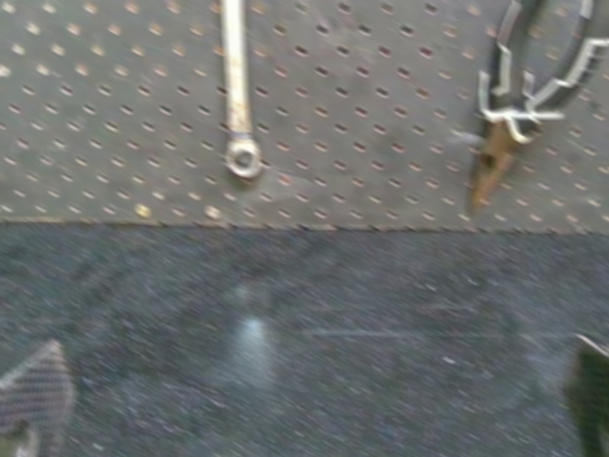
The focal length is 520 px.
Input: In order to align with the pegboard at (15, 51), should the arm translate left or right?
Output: left
